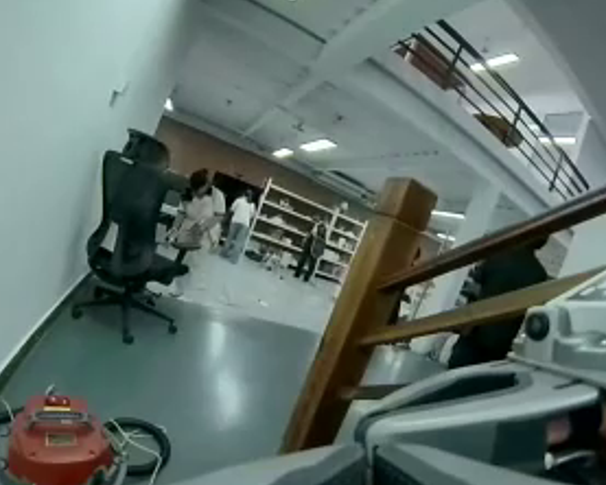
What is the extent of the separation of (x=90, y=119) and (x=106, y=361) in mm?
1207

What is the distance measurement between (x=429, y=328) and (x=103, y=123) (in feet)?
6.302

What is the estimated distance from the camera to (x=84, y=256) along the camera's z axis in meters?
2.166

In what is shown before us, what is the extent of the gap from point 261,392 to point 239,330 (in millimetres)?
894

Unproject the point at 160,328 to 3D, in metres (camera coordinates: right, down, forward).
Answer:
(-0.993, 0.571, 2.204)

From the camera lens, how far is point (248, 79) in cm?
432.4

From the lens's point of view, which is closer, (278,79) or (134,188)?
(134,188)

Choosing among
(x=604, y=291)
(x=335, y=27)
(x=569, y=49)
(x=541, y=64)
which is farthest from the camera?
(x=541, y=64)

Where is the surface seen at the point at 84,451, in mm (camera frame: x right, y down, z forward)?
(-472, 407, 561)

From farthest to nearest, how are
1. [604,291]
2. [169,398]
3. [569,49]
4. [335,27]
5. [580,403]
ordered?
[569,49]
[335,27]
[169,398]
[604,291]
[580,403]

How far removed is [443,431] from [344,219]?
18.137 feet

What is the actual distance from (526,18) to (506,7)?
0.281m

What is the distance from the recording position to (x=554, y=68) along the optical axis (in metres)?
3.488

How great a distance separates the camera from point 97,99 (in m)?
1.485

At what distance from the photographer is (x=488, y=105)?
11.967 feet

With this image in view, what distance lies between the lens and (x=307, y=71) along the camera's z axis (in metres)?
3.616

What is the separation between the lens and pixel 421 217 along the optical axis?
113.6 centimetres

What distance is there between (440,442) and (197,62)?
5.067 m

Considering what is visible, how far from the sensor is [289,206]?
5.607 meters

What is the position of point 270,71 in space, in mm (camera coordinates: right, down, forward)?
(-445, -2107, 3961)

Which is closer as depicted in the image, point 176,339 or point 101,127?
point 101,127

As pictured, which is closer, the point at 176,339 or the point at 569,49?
the point at 176,339

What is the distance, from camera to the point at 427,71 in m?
3.321
